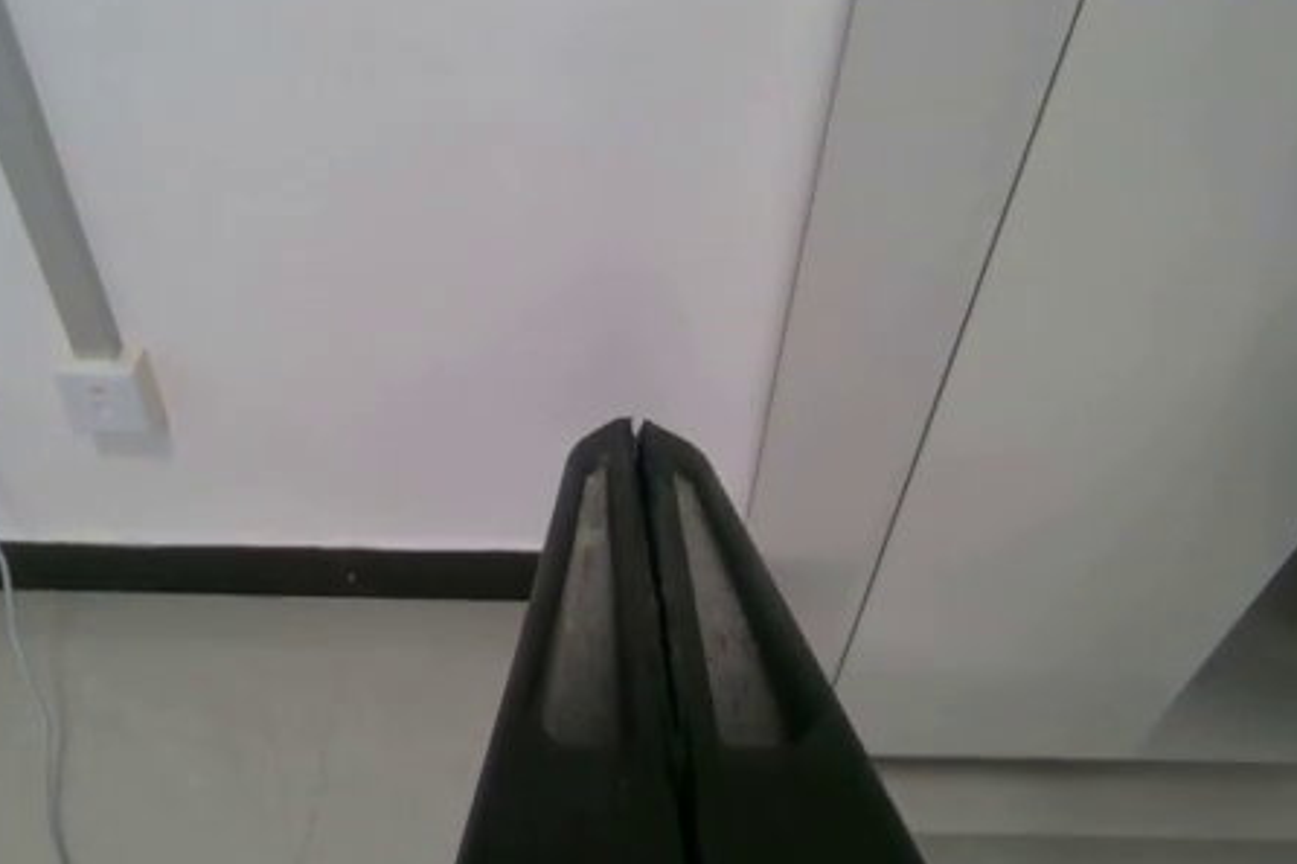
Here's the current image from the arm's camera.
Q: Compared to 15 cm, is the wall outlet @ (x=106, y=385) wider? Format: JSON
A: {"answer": false}
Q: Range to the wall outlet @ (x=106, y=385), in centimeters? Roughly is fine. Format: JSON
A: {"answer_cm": 65}
